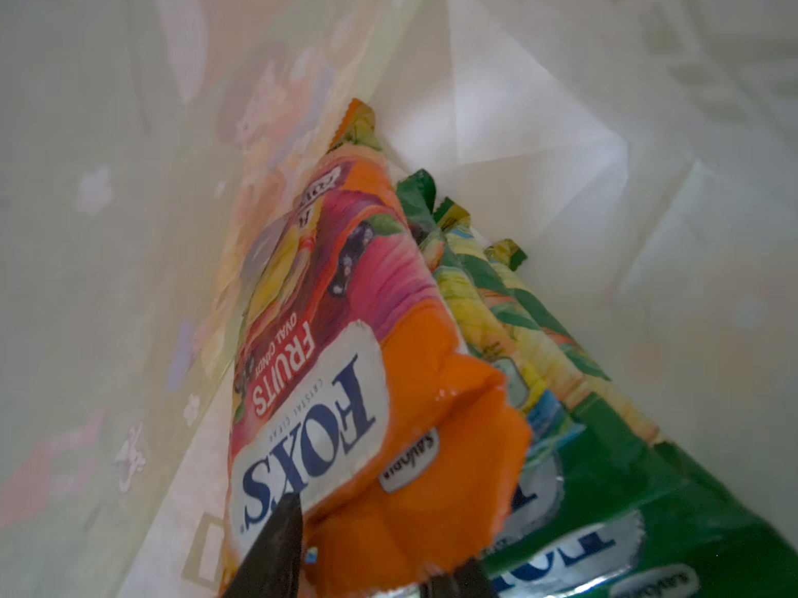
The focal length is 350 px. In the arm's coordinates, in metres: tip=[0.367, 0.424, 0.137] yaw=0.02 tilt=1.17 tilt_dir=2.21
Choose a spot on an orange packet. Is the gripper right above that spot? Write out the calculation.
Orange packet: at (350, 355)
Where the gripper would land: (351, 511)
Gap right in the picture ≈ 0.011 m
Gap up in the picture ≈ 0.038 m
Picture right, in the arm's axes = (cos(yaw), sin(yaw)) = (cos(0.02), sin(0.02)) = (1.000, 0.020)
Picture up, in the arm's axes = (-sin(yaw), cos(yaw)) = (-0.020, 1.000)
Move = gap right × picture right + gap up × picture up = 0.011 × (1.000, 0.020) + 0.038 × (-0.020, 1.000) = (0.010, 0.038) m
New position = tip + move = (0.367, 0.424) + (0.010, 0.038) = (0.377, 0.462) m
Length of the move = √(0.010² + 0.038²) = 0.039 m
Lined up (within 0.02 m)? 0.039 ≥ 0.02, so no
